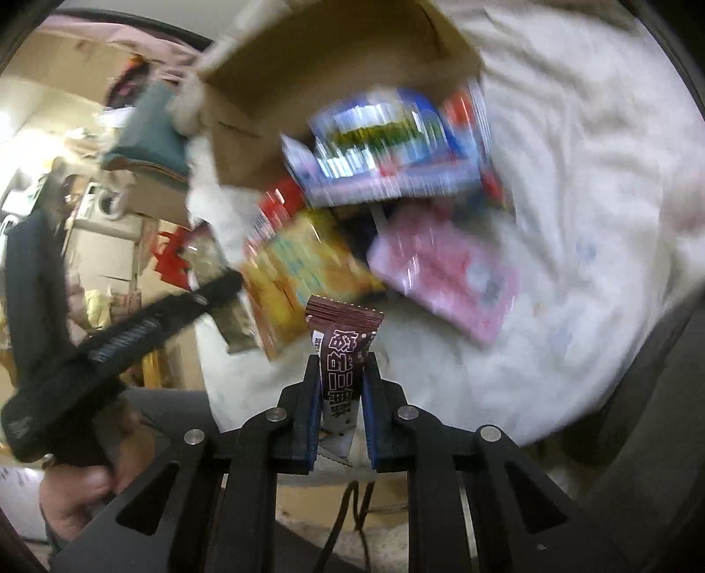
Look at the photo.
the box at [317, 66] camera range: 30.2cm
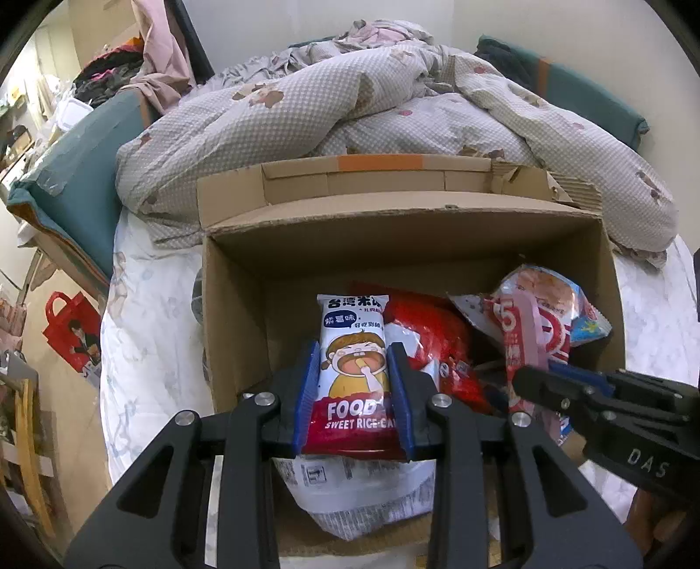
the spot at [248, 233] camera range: 12.2cm
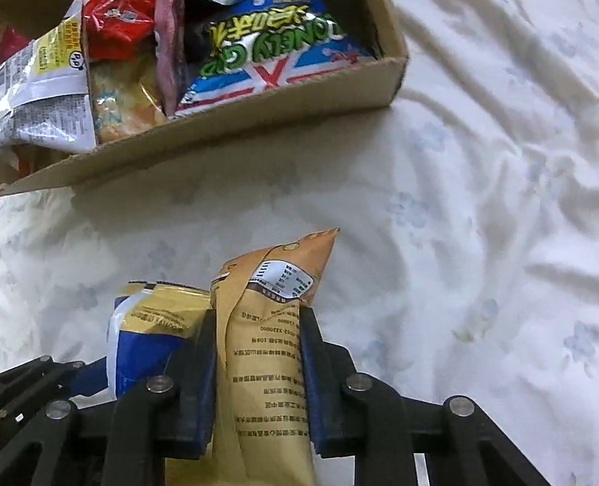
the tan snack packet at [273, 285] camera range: 11.9cm
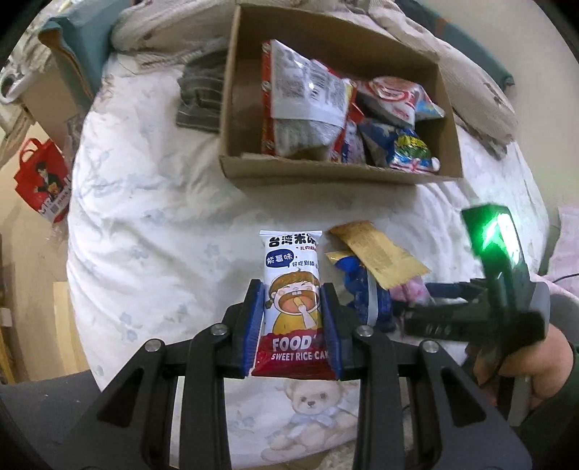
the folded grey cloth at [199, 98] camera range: 23.2cm
